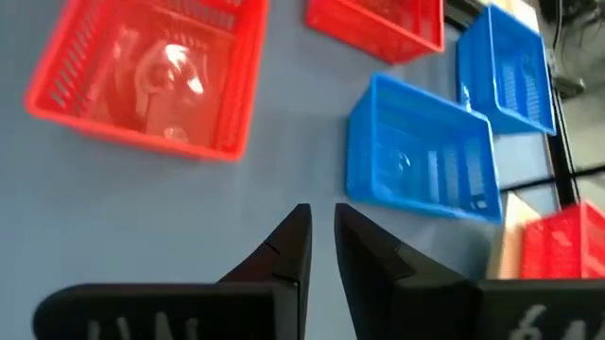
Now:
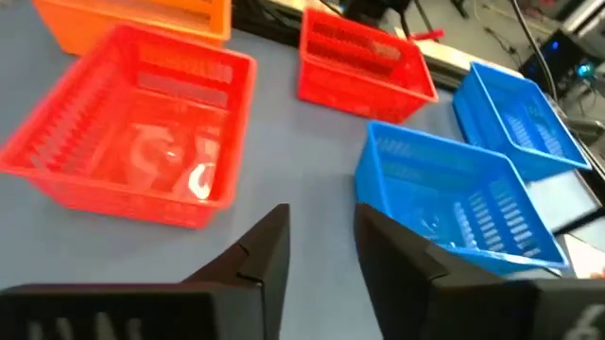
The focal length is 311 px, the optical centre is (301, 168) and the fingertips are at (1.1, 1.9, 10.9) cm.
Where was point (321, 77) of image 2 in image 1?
[335, 10]
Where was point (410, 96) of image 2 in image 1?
[419, 44]
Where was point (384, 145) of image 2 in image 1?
[382, 96]
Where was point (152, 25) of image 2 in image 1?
out of view
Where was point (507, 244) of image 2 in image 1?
[462, 195]
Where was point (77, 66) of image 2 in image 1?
out of view
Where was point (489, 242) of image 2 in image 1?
[449, 191]
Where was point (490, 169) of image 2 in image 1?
[469, 129]
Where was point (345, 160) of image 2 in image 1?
[343, 100]
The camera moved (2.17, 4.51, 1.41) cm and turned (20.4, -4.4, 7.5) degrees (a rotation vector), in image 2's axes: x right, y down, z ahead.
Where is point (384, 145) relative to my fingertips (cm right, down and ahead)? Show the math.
In image 1: (382, 96)
Lens distortion: small
Without the rotation = (382, 96) rotated by (-20.4, 4.4, -7.5) degrees = (403, 196)
Shift in y = 196 - 145 = 51 px
Pixels from centre = 196 - 168 = 28 px
Depth = (focal length · move down - pixels from centre · move ahead) / shift = (311 · 4.51 - 28 · 1.41) / 51 = (1402.61 - 39.48) / 51 = 1363.13 / 51 = 26.7 cm
Right of the camera = (x - centre x) · depth / focal length = (384 - 301) · 26.7 / 311 = 7.1 cm
Down from the camera = (y - centre y) · depth / focal length = (145 - 168) · 26.7 / 311 = -2.0 cm
Offset = (right, down, depth) - fingertips = (7.1, -2.0, 26.7) - (1.1, 1.9, 10.9) = (6.0, -3.9, 15.8) cm
Is that point where the fingertips would close? no
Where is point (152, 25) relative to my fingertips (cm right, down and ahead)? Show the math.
In image 1: out of view, so can't triangulate
Depth by eye ≈ 24.8 cm
Right of the camera ≈ -12.0 cm
Down from the camera ≈ -11.6 cm
Offset = (right, down, depth) - fingertips = (-12.0, -11.6, 24.8) - (1.1, 1.9, 10.9) = (-13.1, -13.5, 13.9) cm
Is that point where the fingertips would close? no
